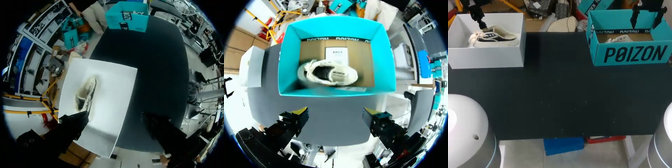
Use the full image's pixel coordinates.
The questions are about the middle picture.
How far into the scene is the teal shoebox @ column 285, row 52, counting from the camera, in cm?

21.9 cm

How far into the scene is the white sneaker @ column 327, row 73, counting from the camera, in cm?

26.1 cm

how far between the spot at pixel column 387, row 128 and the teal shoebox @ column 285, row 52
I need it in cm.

33.8 cm

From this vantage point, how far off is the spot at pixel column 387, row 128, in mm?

50 mm

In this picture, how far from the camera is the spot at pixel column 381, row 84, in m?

0.281 m

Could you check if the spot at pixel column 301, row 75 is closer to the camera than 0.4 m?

yes

